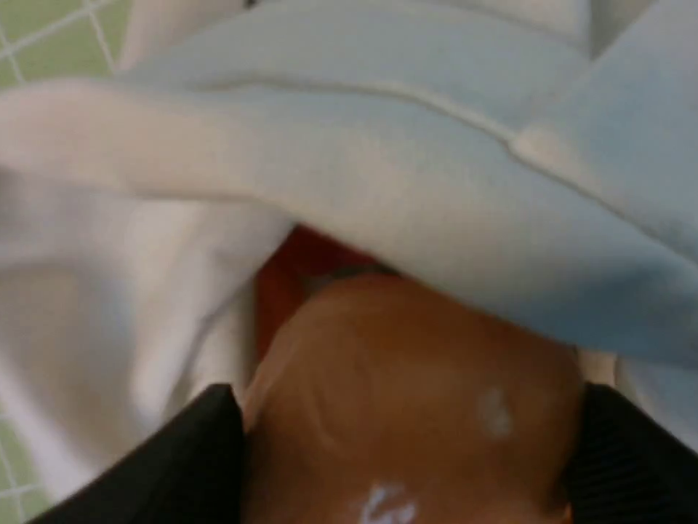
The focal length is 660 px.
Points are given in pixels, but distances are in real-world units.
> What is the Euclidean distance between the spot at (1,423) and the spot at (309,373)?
Approximately 29.4 centimetres.
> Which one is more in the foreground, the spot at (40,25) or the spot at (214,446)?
The spot at (214,446) sits closer.
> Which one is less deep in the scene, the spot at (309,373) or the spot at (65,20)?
The closer one is the spot at (309,373).
